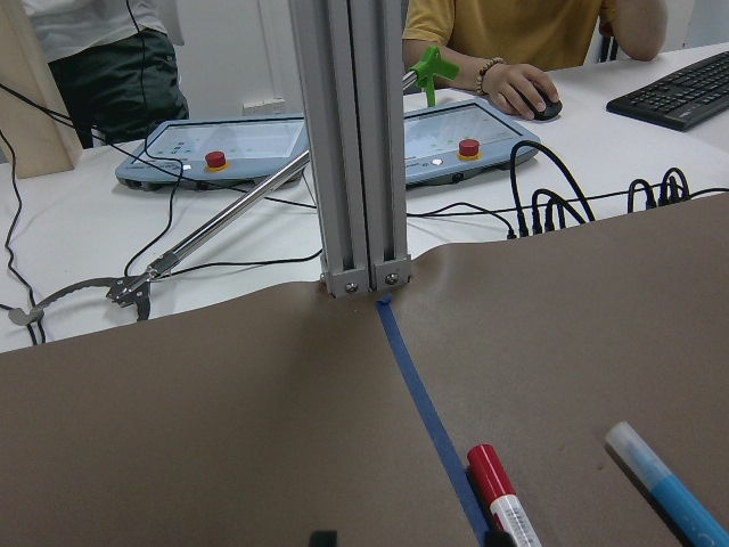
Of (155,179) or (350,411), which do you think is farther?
(155,179)

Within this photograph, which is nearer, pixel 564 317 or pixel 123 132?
pixel 564 317

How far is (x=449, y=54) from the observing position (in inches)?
43.73

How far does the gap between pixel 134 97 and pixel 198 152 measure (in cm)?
46.6

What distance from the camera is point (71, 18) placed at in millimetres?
1131

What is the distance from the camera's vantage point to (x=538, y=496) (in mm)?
274

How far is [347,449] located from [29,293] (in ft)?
1.701

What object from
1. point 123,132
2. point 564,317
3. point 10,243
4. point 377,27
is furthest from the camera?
point 123,132

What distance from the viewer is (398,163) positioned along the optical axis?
359 millimetres

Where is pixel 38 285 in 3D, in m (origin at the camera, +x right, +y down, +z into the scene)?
(-0.401, 0.017, 0.643)

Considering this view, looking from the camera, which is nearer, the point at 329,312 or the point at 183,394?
the point at 183,394

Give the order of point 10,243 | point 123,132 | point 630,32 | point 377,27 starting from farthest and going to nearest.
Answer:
point 123,132 > point 630,32 > point 10,243 > point 377,27

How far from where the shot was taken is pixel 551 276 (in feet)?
1.376

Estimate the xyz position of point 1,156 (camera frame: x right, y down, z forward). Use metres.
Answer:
(-0.676, -0.214, 0.975)

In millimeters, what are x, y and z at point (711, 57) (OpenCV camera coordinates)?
(736, -455, 1110)

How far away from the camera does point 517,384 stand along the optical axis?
335 mm

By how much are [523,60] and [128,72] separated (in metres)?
0.892

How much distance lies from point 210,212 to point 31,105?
0.372 meters

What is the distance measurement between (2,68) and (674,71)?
4.097 ft

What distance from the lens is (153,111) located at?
3.992ft

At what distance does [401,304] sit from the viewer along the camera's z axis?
40.1 centimetres

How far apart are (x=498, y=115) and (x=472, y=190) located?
0.208 meters

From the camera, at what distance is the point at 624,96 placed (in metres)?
0.957
